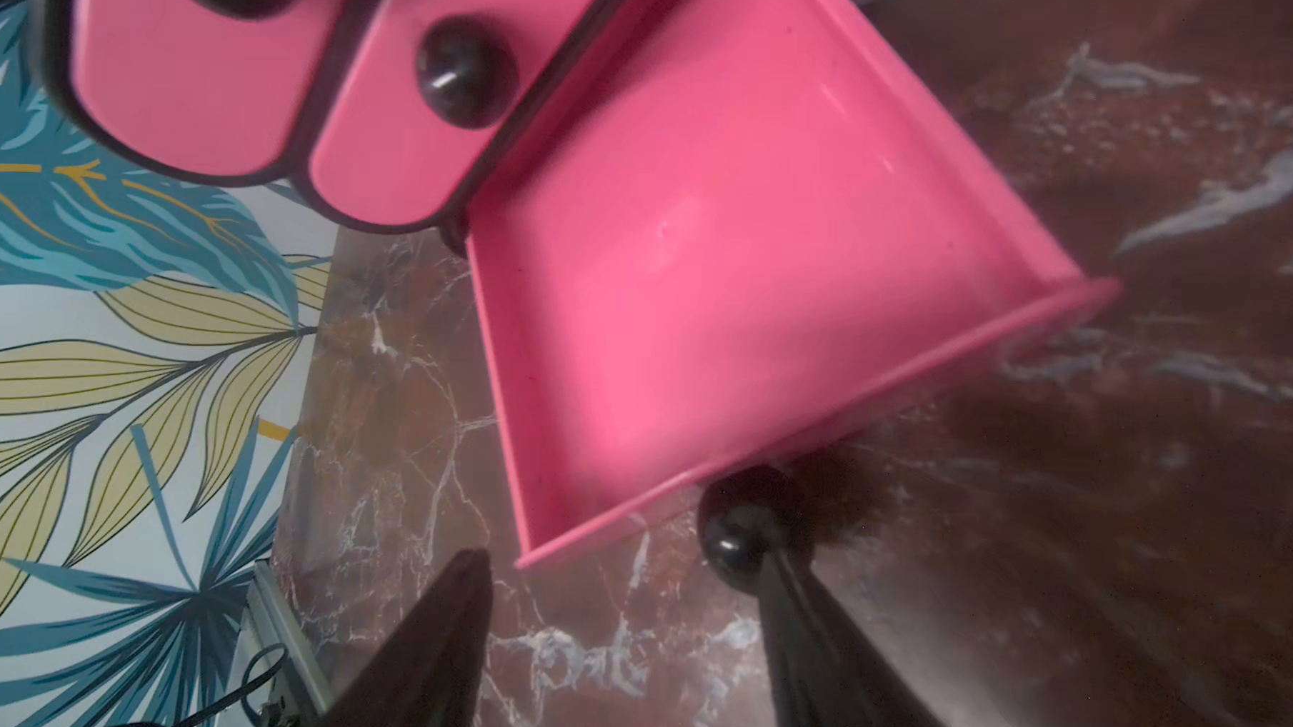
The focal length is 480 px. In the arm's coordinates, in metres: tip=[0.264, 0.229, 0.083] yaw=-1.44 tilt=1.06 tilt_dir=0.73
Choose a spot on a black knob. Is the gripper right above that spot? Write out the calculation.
Black knob: pixel (734, 536)
Going straight down, the gripper lands at: (732, 556)
Gap right in the picture ≈ 0.002 m
Gap up in the picture ≈ 0.004 m
Picture right, in the arm's axes = (cos(yaw), sin(yaw)) = (cos(-1.44), sin(-1.44)) = (0.130, -0.991)
Picture up, in the arm's axes = (-sin(yaw), cos(yaw)) = (0.991, 0.130)
Move = gap right · picture right + gap up · picture up = 0.002 · (0.130, -0.991) + 0.004 · (0.991, 0.130) = (0.004, -0.001) m
New position = tip + move = (0.264, 0.229) + (0.004, -0.001) = (0.268, 0.228) m
Length of the move = √(0.004² + (-0.001)²) = 0.004 m
Lined up (within 0.02 m)? 0.004 < 0.02, so yes
